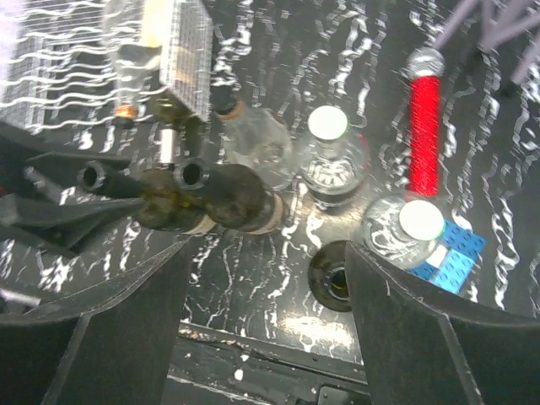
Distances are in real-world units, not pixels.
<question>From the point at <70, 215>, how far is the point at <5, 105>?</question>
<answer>Around 63.7 cm.</answer>
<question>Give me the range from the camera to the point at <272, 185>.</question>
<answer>Estimated at 51.9 cm.</answer>
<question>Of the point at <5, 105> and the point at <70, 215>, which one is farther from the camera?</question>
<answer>The point at <5, 105> is the farther one.</answer>
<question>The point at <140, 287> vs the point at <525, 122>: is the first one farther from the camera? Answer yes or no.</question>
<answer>No</answer>
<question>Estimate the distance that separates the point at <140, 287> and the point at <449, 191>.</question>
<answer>roughly 51.6 cm</answer>
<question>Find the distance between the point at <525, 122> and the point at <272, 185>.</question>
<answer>approx 39.5 cm</answer>
